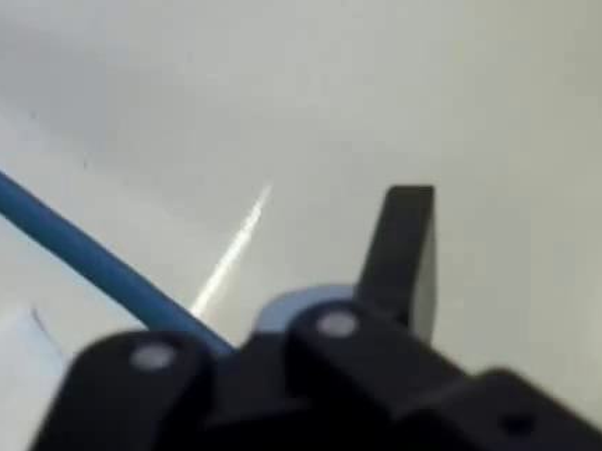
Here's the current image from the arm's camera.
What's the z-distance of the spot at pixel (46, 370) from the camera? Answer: Approximately 367 mm.
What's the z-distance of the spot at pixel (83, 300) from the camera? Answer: Approximately 360 mm.
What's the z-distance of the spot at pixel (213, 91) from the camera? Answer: Approximately 336 mm.
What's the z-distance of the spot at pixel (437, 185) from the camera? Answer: Approximately 341 mm.
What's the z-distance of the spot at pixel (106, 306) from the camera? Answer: Approximately 360 mm.
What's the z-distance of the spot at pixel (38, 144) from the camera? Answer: Approximately 345 mm.
